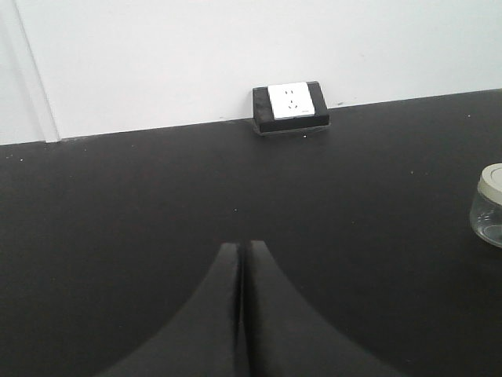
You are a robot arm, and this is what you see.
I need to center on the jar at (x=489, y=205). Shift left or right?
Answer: right
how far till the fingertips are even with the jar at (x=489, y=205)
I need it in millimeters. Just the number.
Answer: 291
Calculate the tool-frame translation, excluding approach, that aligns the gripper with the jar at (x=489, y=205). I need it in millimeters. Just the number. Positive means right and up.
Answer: [285, -127]
